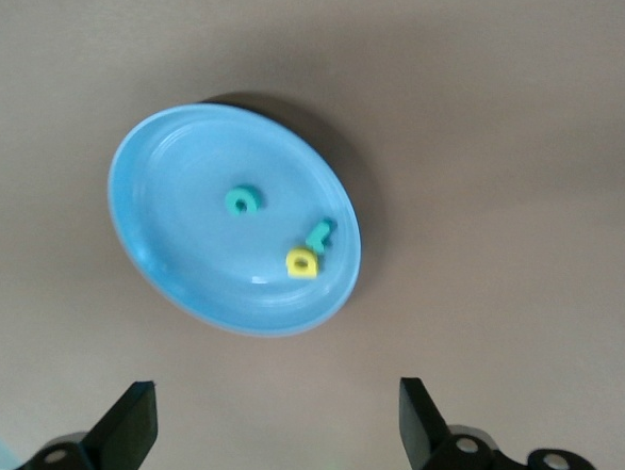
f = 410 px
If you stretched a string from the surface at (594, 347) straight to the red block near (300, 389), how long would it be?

can't see any red block

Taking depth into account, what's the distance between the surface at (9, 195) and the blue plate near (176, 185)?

approximately 7.2 inches

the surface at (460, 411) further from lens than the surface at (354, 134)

yes

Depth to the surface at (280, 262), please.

approximately 13.0 inches

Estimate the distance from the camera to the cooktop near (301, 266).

not in the image

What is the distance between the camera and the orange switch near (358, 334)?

not in the image

